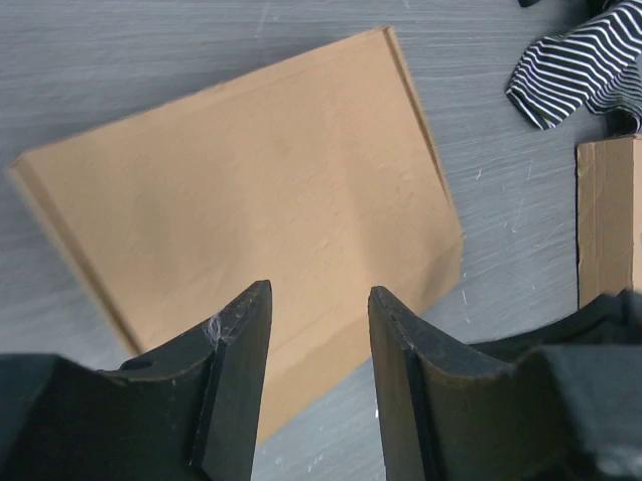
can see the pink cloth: no
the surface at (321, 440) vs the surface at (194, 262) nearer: surface at (194, 262)
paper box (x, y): (241, 190)
